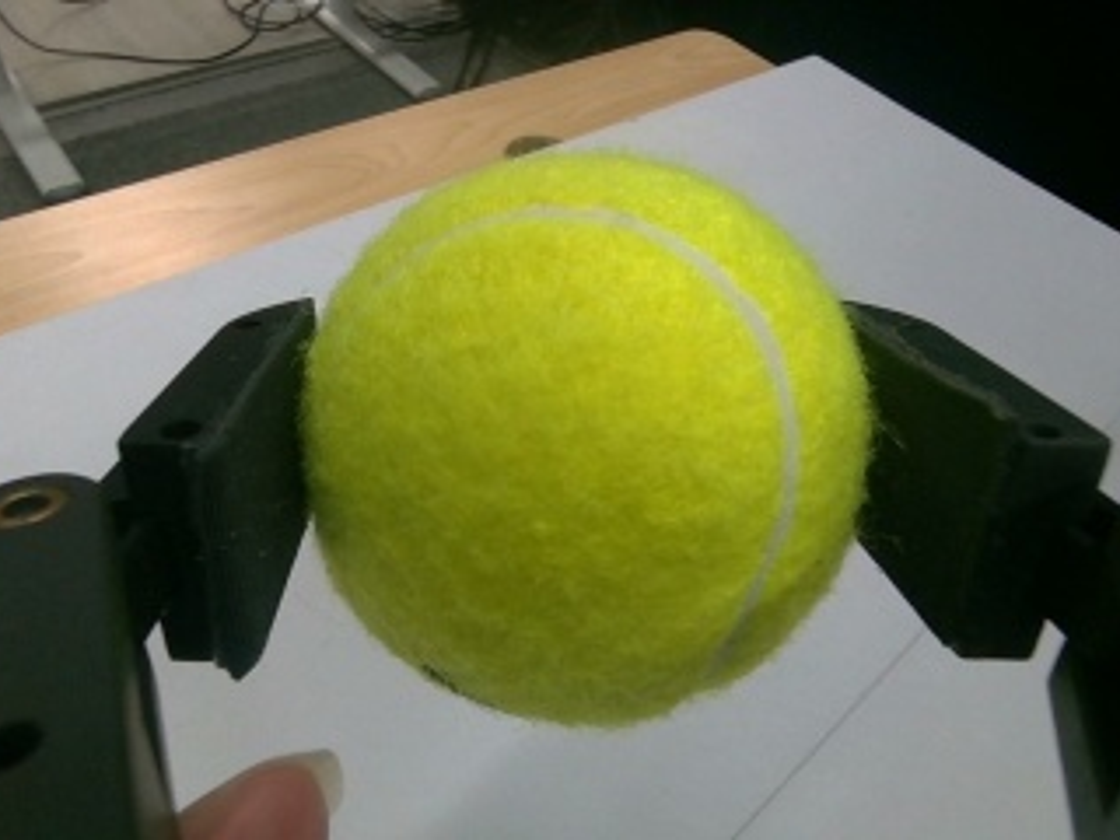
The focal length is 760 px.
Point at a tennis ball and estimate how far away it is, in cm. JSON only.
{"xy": [586, 421], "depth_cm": 7.4}
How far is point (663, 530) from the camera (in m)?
0.075
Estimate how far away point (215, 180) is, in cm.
41.0
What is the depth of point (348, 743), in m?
0.218
